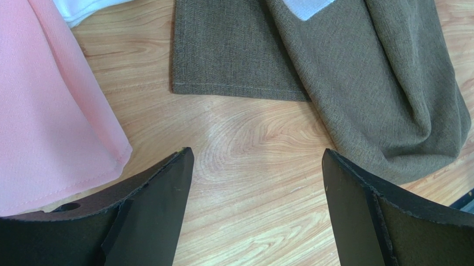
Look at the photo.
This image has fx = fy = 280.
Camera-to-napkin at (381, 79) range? roughly 31.4 cm
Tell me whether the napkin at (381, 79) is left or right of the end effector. right
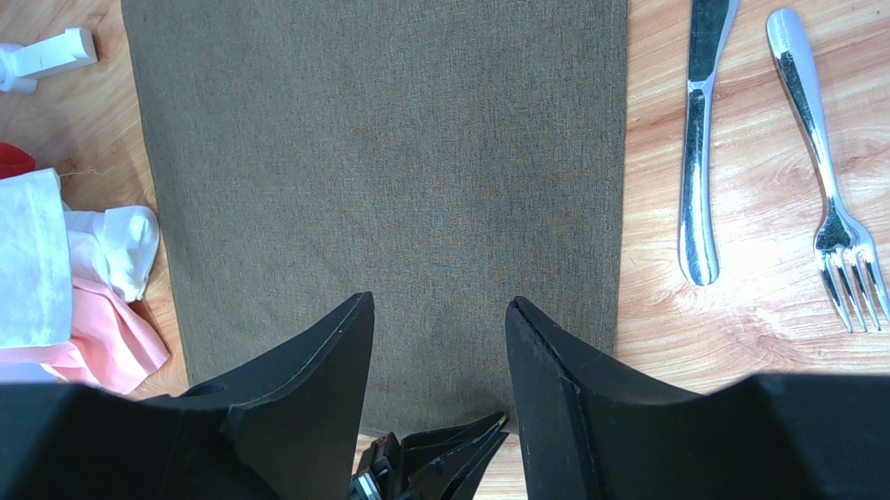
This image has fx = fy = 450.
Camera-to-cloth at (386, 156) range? roughly 34.5 cm
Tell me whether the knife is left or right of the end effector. right
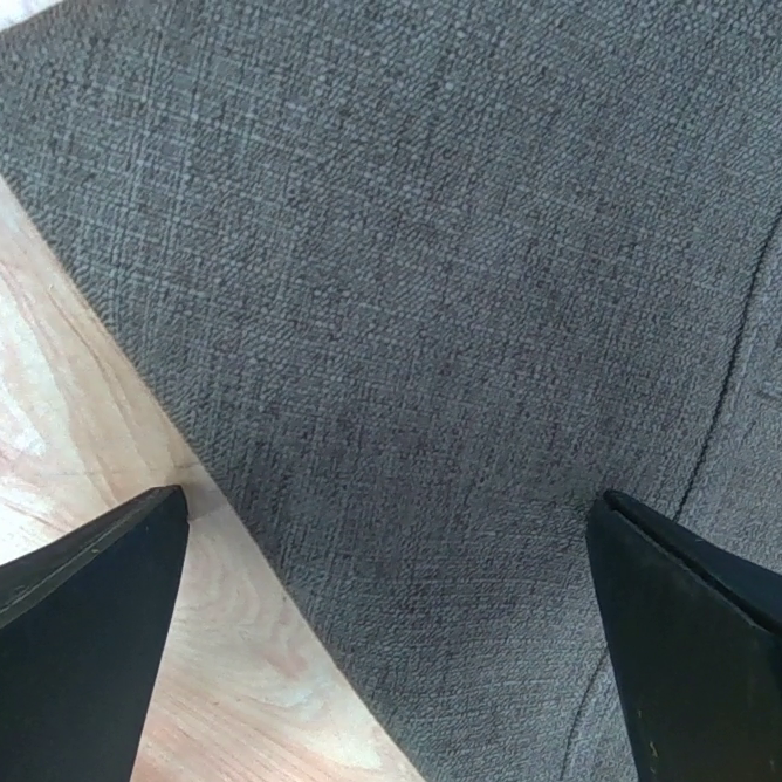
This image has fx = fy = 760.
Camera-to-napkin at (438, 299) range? roughly 13.0 cm
